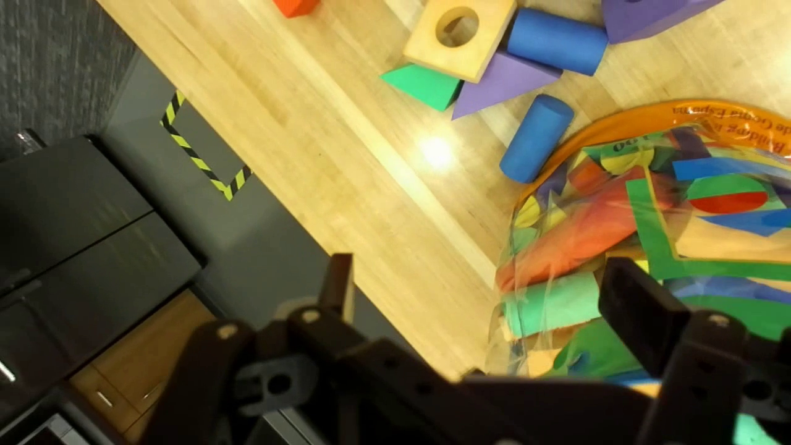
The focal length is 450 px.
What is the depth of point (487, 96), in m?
0.412
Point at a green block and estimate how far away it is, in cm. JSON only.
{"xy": [429, 85], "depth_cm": 42.9}
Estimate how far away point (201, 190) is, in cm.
214.4
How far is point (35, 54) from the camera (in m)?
2.198
